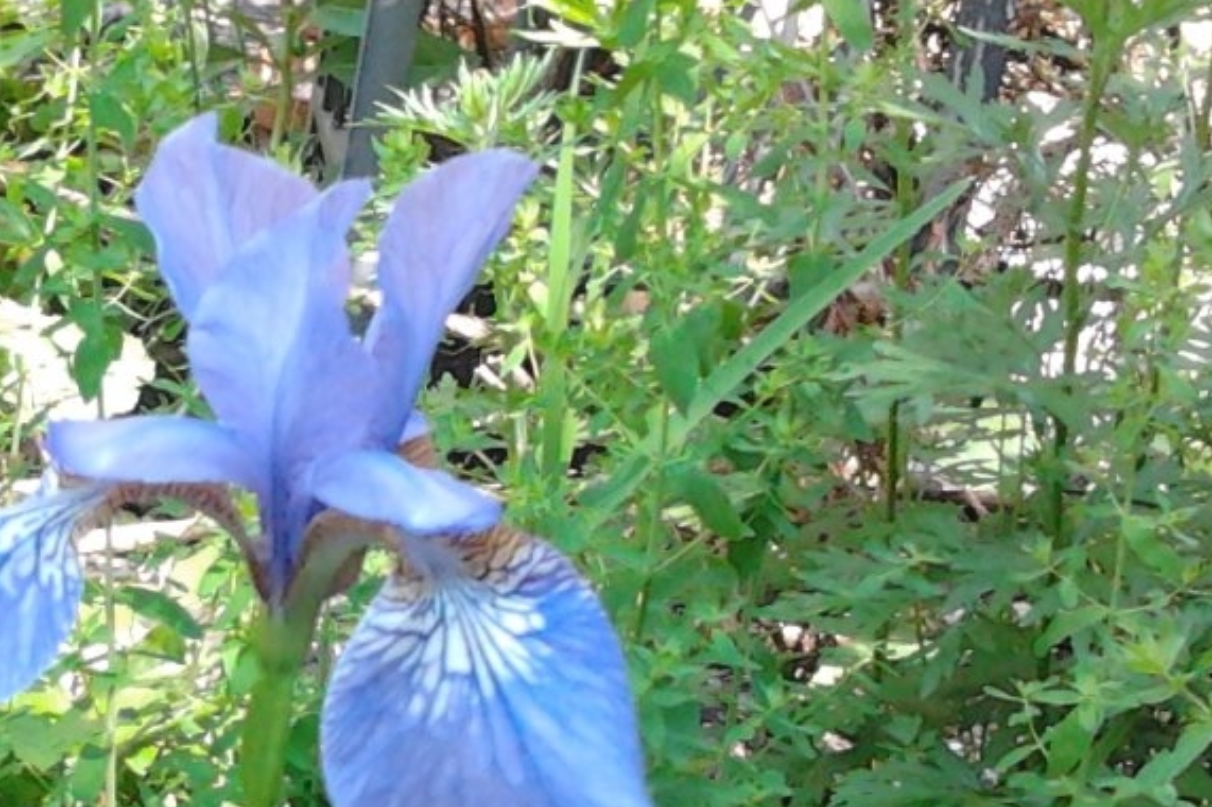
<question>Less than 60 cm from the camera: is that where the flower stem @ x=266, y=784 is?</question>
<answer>Yep</answer>
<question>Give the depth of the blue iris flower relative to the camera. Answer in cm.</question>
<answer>Approx. 41.3 cm</answer>
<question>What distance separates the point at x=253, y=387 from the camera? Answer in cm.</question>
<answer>Approx. 40.9 cm</answer>
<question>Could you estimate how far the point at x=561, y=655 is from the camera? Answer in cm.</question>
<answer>Approx. 39.4 cm</answer>
